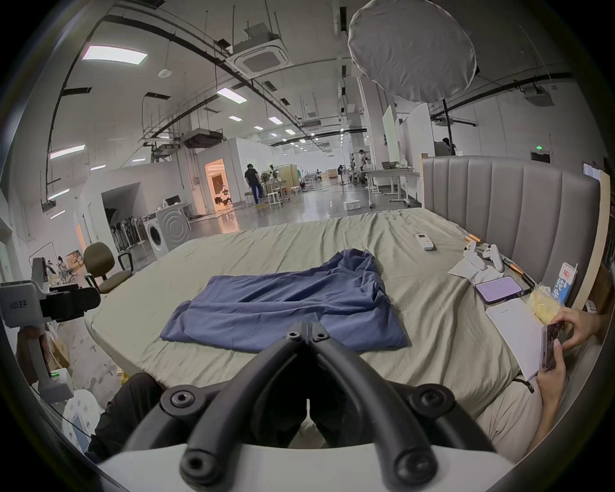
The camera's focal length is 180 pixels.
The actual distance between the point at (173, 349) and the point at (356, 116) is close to 8.31 m.
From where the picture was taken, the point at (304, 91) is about 5.69 m away.
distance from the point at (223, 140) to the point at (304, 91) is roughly 3.98 m
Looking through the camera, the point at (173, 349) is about 0.33 m away.
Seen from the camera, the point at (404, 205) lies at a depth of 3.18 m.
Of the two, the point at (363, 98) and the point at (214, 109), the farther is the point at (214, 109).
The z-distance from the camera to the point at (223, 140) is 6.35 m.
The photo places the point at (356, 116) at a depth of 6.04 m.
